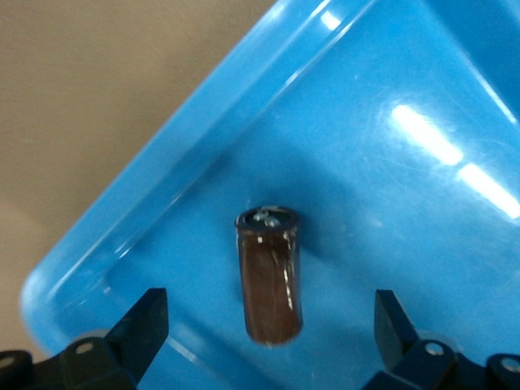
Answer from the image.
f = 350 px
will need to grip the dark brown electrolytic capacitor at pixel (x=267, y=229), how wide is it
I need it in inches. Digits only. 1.0
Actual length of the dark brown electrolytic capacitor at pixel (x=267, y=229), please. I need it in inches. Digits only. 2.4
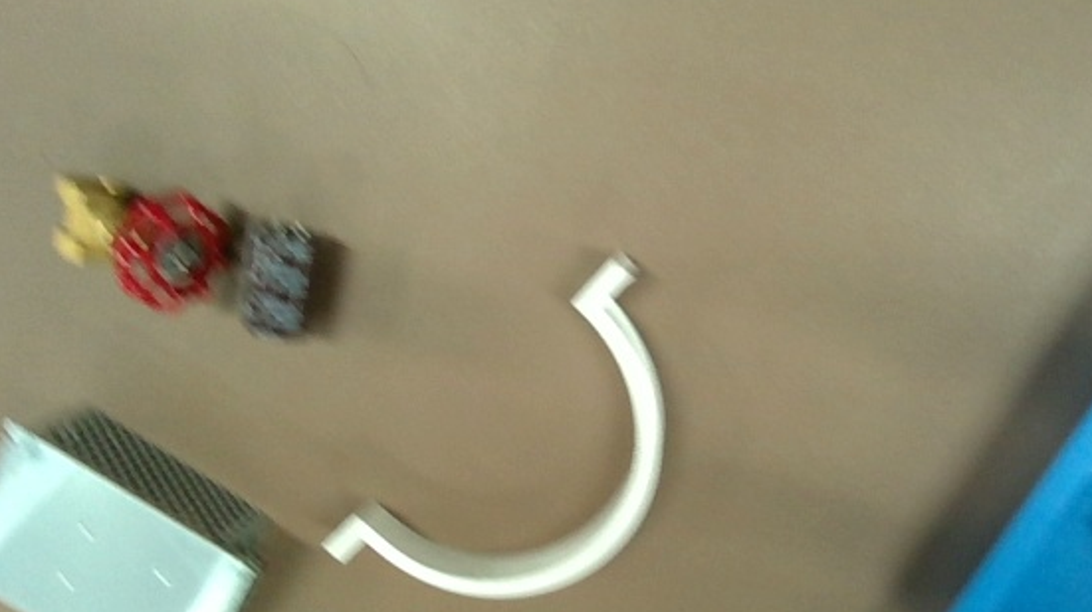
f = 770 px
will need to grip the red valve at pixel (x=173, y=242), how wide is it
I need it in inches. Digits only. 1.7
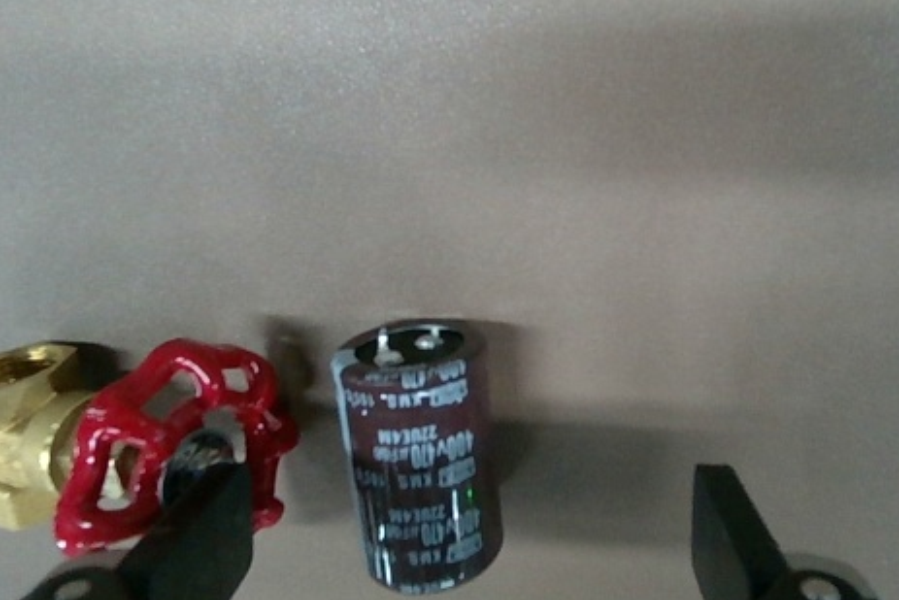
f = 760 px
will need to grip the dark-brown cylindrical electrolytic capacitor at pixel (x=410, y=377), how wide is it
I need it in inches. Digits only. 1.1
